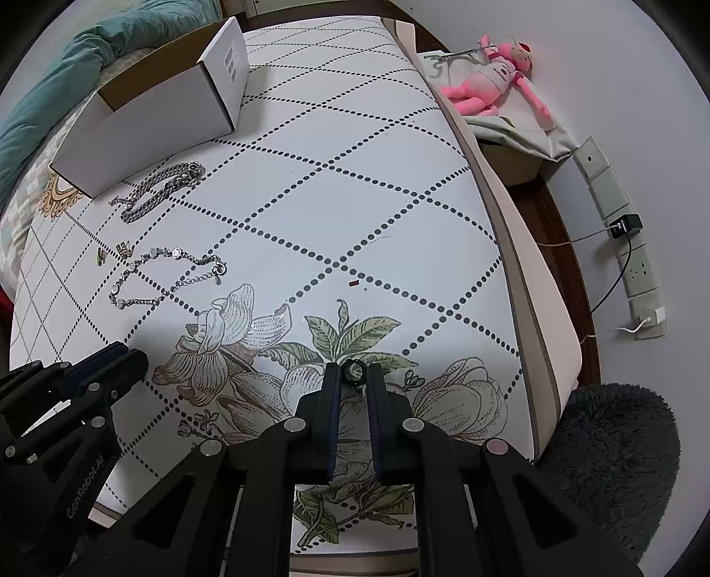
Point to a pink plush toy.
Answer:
(493, 80)

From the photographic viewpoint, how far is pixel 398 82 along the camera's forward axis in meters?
0.172

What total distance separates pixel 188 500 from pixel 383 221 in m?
0.146

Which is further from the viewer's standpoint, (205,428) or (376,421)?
(205,428)

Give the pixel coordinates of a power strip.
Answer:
(621, 231)

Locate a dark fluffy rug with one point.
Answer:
[612,457]

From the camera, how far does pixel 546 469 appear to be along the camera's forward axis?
10.0 cm

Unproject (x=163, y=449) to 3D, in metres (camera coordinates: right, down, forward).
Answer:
(-0.116, 0.090, 0.119)

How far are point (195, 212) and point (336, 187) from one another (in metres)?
0.093

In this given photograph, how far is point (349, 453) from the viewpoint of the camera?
4.72 inches

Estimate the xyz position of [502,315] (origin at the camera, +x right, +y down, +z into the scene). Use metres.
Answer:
(0.082, 0.008, 0.134)

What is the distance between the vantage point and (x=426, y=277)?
0.136 meters

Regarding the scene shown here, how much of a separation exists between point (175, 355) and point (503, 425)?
185 millimetres

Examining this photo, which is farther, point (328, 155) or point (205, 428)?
point (328, 155)

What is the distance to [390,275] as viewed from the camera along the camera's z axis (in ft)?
0.451

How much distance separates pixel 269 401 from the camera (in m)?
0.126

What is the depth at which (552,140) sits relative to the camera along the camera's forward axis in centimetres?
43.7

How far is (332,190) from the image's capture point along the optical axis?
0.490 ft

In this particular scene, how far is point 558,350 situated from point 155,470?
26.5cm

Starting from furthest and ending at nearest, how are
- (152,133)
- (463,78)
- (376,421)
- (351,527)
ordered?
(463,78) → (152,133) → (351,527) → (376,421)
